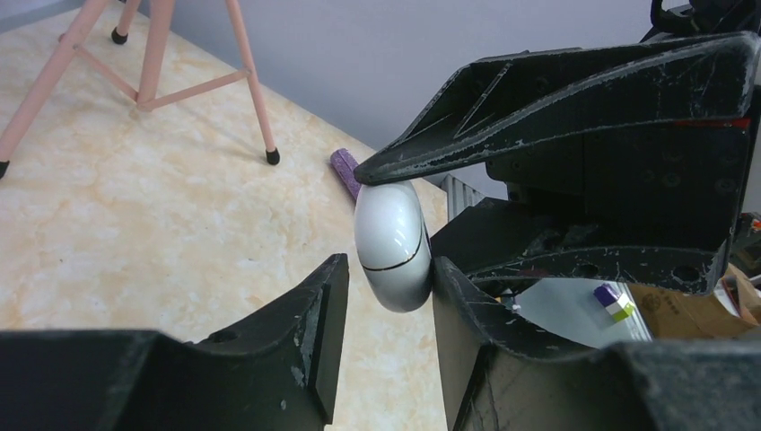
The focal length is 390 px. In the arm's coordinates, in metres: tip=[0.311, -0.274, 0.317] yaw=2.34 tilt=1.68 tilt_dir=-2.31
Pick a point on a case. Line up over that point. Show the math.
Case: pixel (392, 244)
Spot straight below the gripper: (386, 265)
Error right in the picture: about -0.009 m
Error up in the picture: about -0.011 m (measured in the arm's xy plane; from this camera angle, the point appears above the landing spot)
Picture right, in the arm's axes = (cos(yaw), sin(yaw)) = (cos(2.34), sin(2.34)) = (-0.696, 0.718)
Picture up, in the arm's axes = (-sin(yaw), cos(yaw)) = (-0.718, -0.696)
Move = error right * picture right + error up * picture up = -0.009 * (-0.696, 0.718) + (-0.011) * (-0.718, -0.696) = (0.014, 0.001) m
Target = tip + move = (0.311, -0.274) + (0.014, 0.001) = (0.325, -0.273) m
Length of the move = sqrt(0.014^2 + 0.001^2) = 0.014 m
Lined up to begin with (within 0.02 m)? 0.014 < 0.02, so yes
